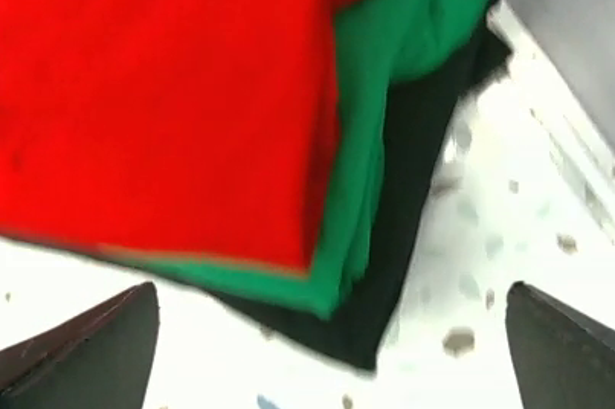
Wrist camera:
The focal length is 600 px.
Ignoring left-right and up-down, how far ahead of the fingers along the gripper's axis is the red cloth seen at <125, 89>? Measure in centimeters. Answer in JSON. Answer: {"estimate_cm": 13.1}
Left of the end effector or right of it, where's the red cloth seen at <125, 89>? Answer in JSON. Answer: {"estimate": "left"}
